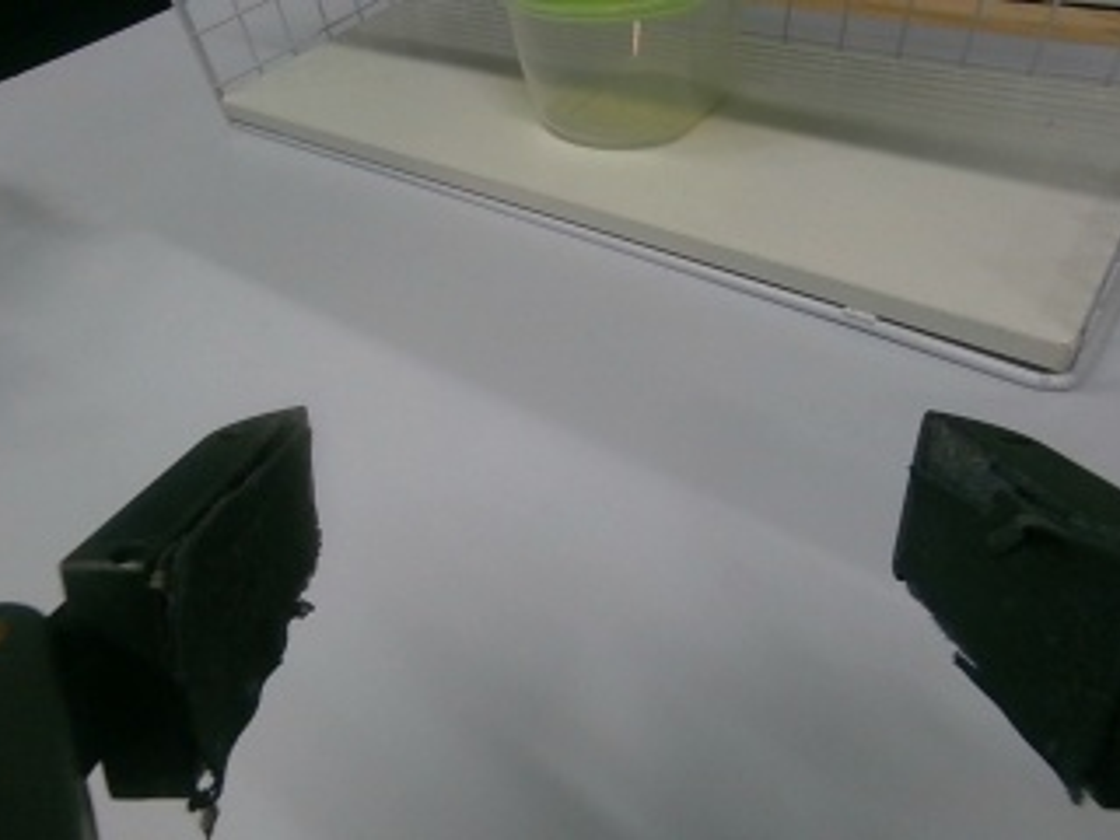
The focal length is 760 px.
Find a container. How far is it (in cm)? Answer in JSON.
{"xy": [628, 61], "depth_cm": 27.3}
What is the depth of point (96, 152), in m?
0.399
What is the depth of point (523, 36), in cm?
28.4
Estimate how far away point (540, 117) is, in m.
0.320
